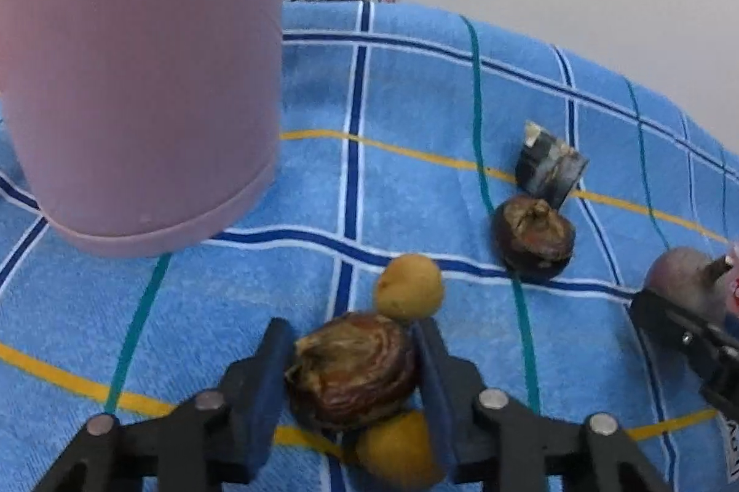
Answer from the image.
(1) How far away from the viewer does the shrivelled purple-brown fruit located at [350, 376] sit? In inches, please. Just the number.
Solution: 3.8
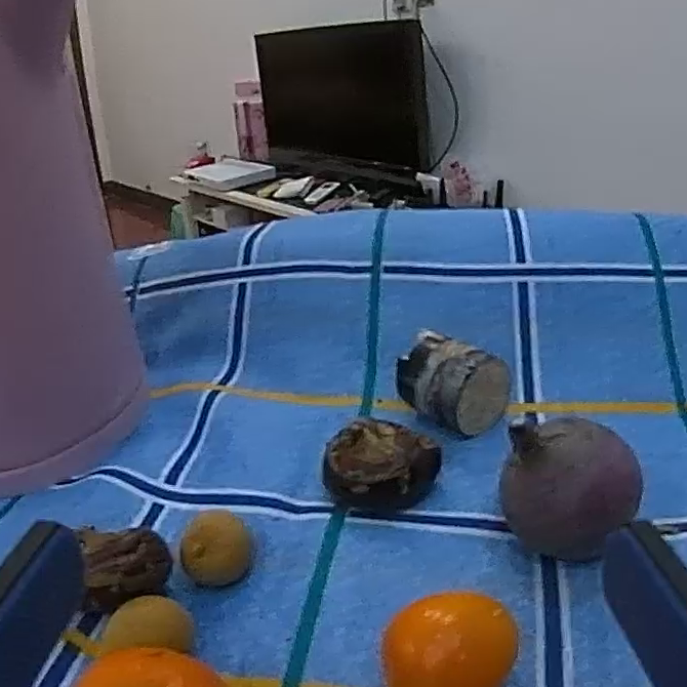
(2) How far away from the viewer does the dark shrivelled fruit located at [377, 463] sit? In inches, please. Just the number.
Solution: 9.0
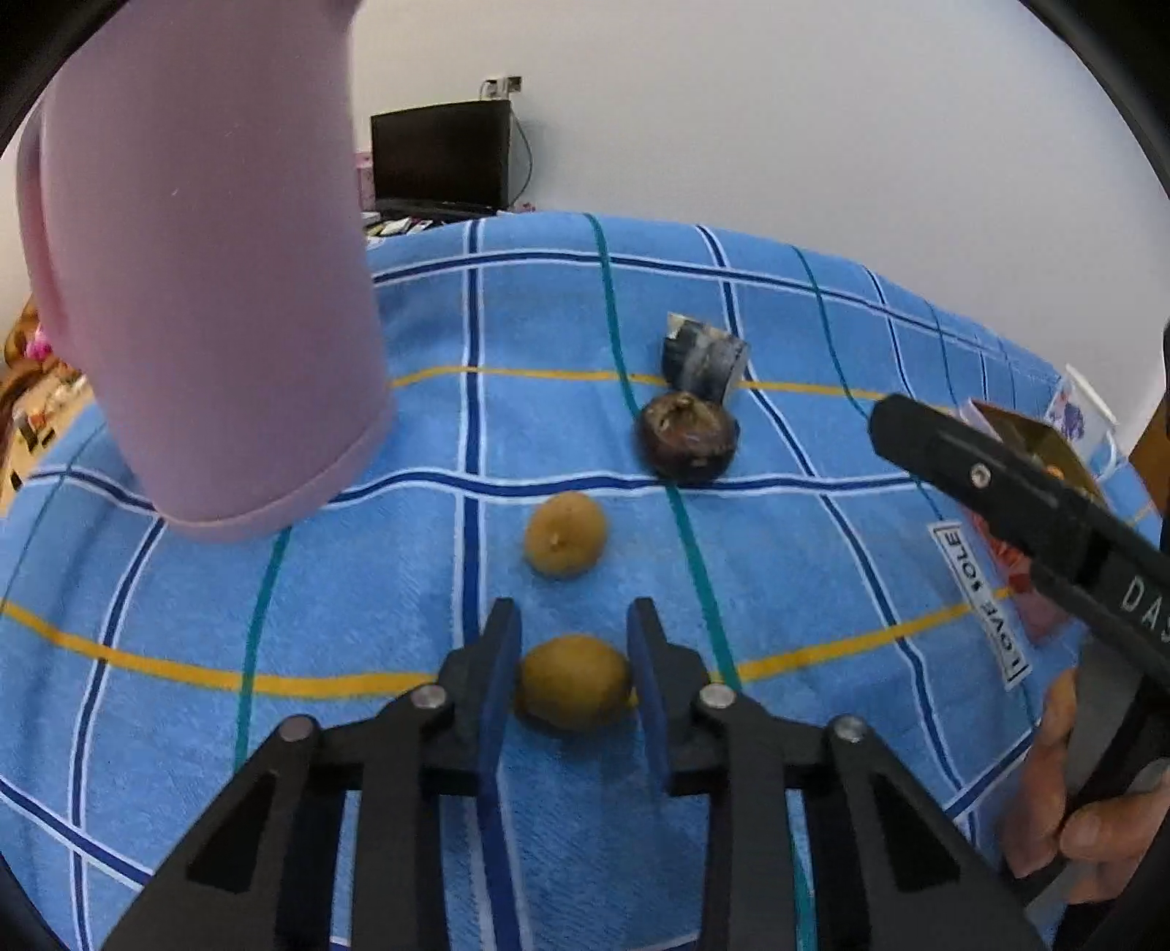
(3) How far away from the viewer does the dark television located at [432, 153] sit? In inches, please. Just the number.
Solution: 50.6
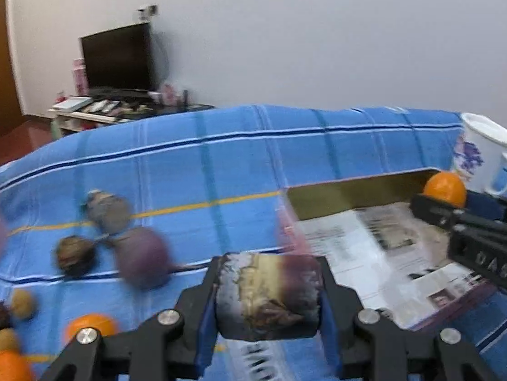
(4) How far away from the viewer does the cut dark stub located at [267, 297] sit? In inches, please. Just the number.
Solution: 3.6
